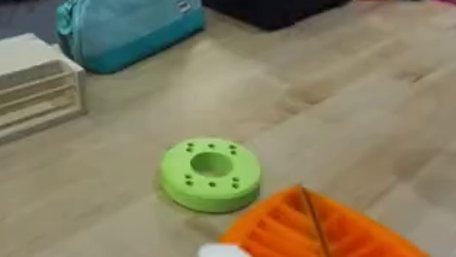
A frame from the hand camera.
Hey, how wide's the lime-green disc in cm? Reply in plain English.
Approximately 8.4 cm.
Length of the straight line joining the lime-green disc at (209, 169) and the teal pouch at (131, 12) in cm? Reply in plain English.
26.6 cm or so.
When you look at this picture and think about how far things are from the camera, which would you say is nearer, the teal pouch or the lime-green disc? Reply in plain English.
It's the lime-green disc.
